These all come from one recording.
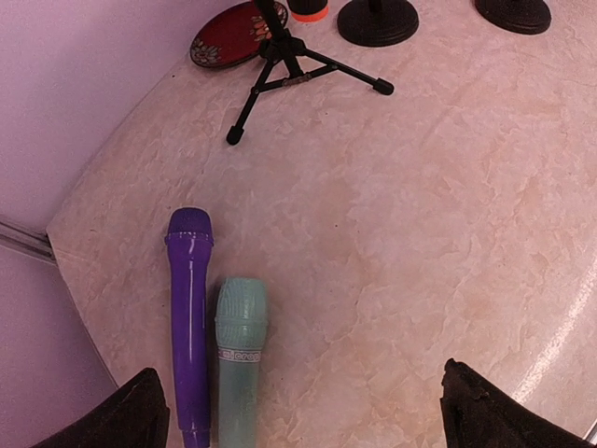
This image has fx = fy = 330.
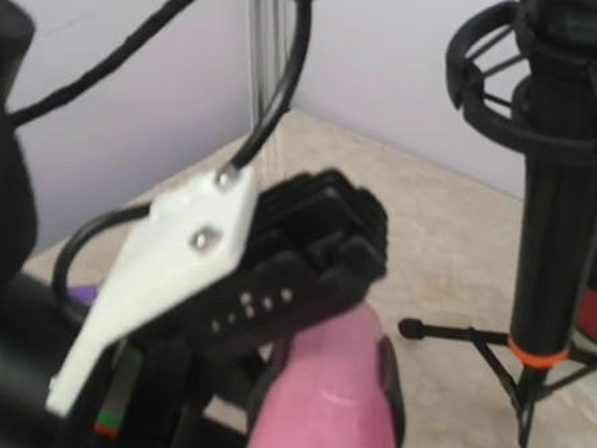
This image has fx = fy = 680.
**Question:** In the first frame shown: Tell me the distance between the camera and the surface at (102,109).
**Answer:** The camera sees the surface at (102,109) at a depth of 426 mm.

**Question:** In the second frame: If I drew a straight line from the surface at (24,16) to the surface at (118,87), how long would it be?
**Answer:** Straight-line distance, the surface at (24,16) to the surface at (118,87): 491 mm.

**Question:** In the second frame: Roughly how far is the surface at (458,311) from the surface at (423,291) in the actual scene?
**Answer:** Taking depth into account, the surface at (458,311) and the surface at (423,291) are 35 mm apart.

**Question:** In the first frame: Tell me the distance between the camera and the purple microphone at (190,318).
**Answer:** The depth of the purple microphone at (190,318) is 277 mm.

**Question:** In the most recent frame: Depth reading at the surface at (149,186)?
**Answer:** Relative to the camera, the surface at (149,186) sits at a depth of 740 mm.

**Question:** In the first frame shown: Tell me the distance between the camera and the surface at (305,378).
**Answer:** The depth at the surface at (305,378) is 263 mm.

